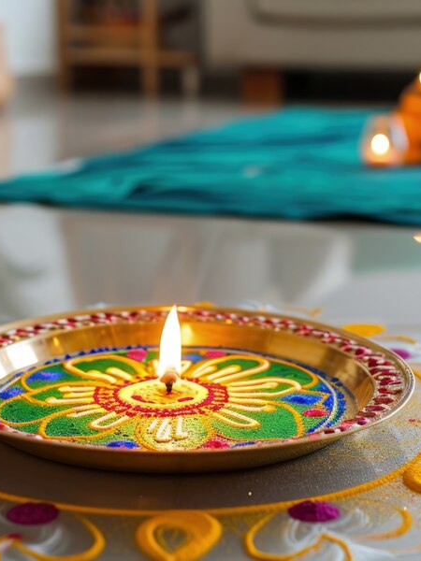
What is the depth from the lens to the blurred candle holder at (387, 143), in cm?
210.7
